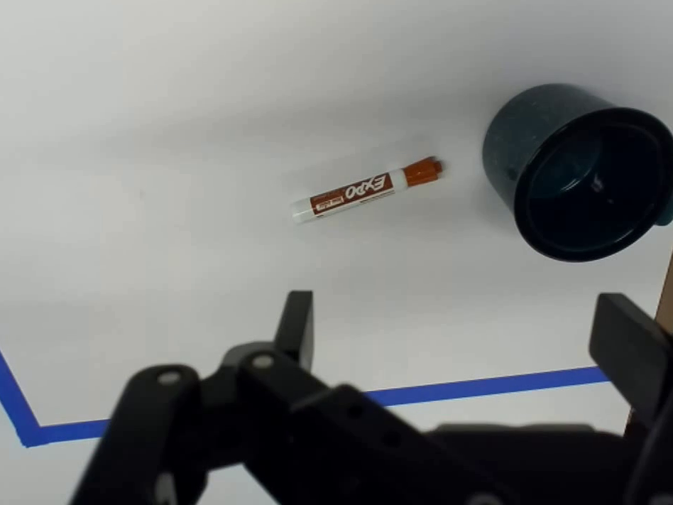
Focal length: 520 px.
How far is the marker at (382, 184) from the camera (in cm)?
40.4
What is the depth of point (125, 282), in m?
0.437
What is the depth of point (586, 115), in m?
0.300
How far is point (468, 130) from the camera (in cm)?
39.1
